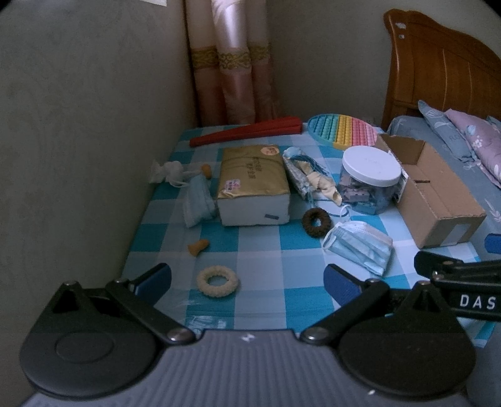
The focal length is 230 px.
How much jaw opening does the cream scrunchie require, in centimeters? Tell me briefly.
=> Somewhere near 4.8cm.
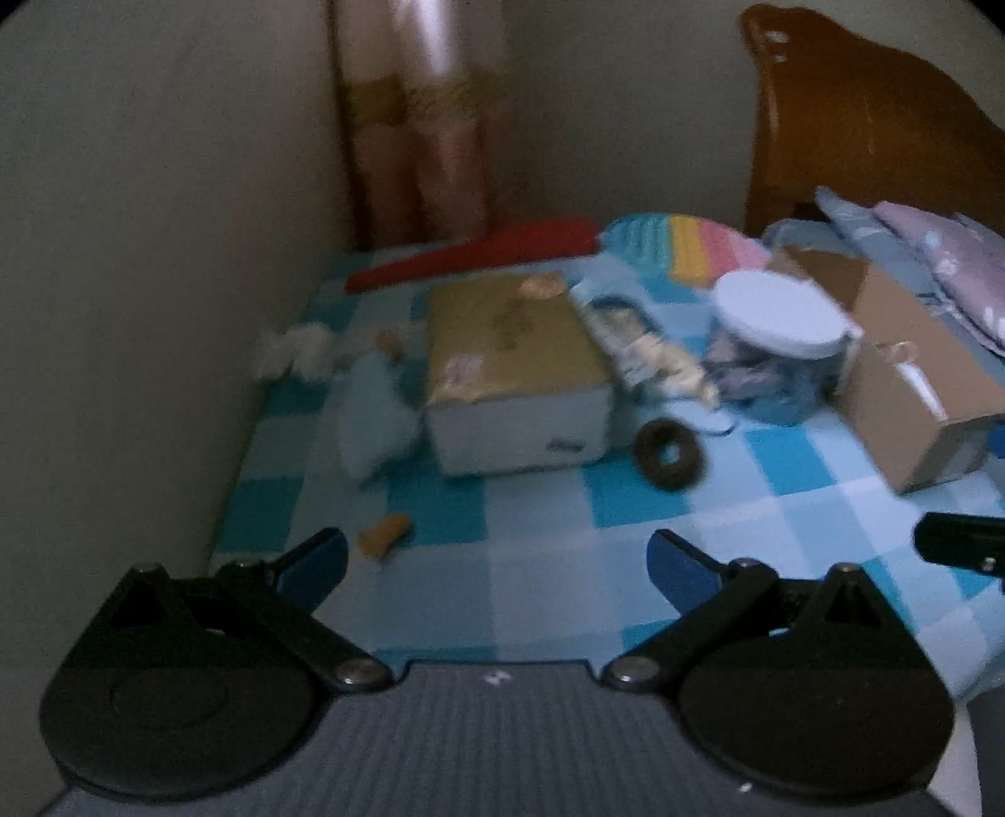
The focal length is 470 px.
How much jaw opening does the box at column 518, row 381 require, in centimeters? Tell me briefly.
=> Somewhere near 9.1cm.
